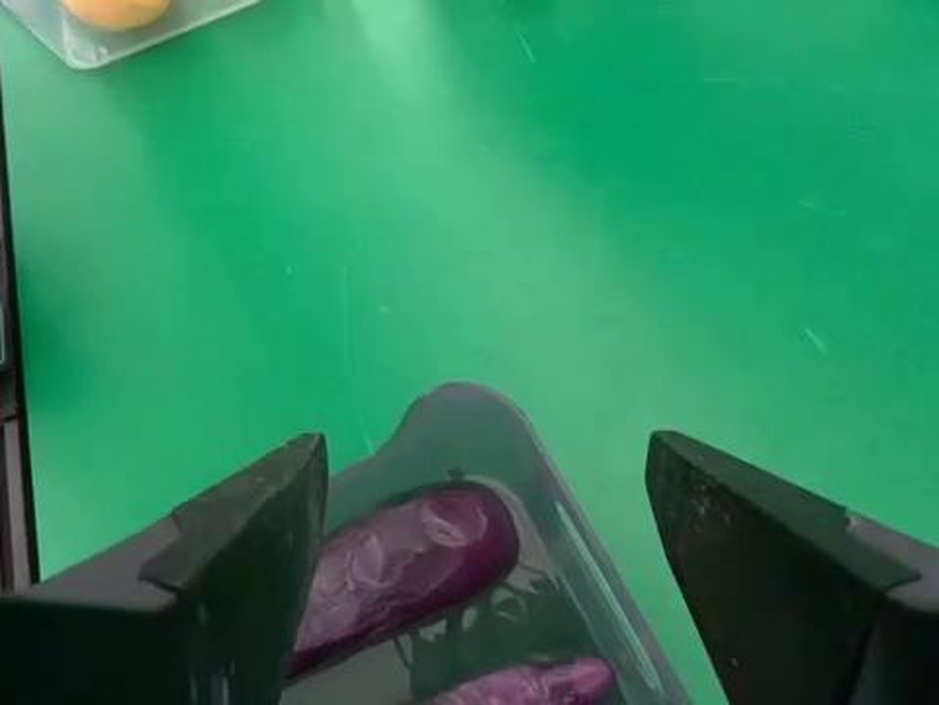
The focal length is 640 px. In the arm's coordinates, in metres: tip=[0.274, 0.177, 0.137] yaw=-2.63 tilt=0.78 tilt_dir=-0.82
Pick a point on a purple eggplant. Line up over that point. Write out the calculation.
Purple eggplant: pixel (427, 551)
Where the gripper would land: (559, 544)
Error right in the image ≈ -0.045 m
Error up in the image ≈ -0.003 m
Image right, in the arm's axes = (cos(yaw), sin(yaw)) = (cos(-2.63), sin(-2.63)) = (-0.872, -0.490)
Image up, in the arm's axes = (-sin(yaw), cos(yaw)) = (0.490, -0.872)
Move = error right · image right + error up · image up = -0.045 · (-0.872, -0.490) + (-0.003) · (0.490, -0.872) = (0.038, 0.025) m
Goal = tip + move = (0.274, 0.177) + (0.038, 0.025) = (0.312, 0.202) m
Length of the move = √(0.038² + 0.025²) = 0.045 m
Lined up to begin with (within 0.02 m)? 0.045 ≥ 0.02, so no
